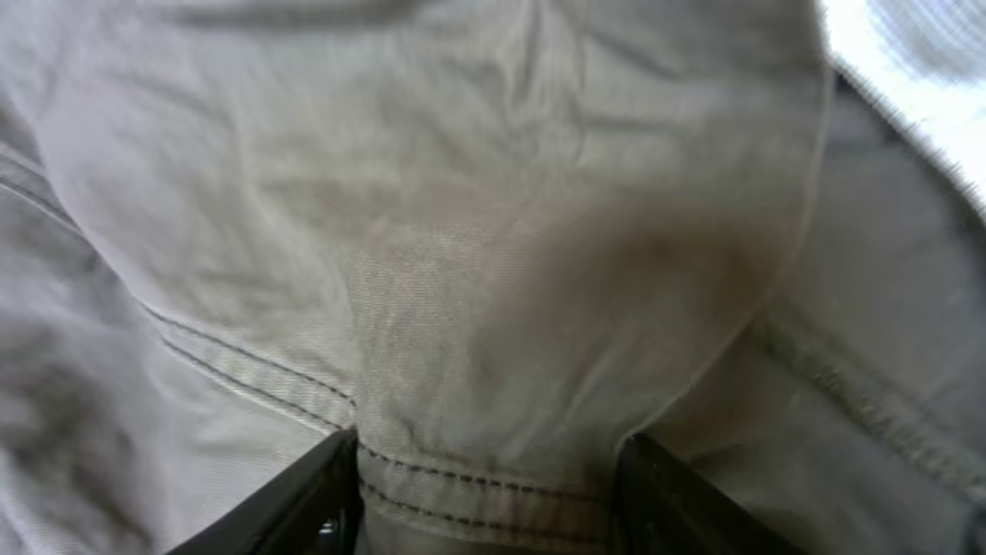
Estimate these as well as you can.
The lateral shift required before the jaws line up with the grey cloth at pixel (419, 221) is 0.6 inches to the left.
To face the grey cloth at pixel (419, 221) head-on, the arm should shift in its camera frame up.
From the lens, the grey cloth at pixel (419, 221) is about 4.4 inches away.
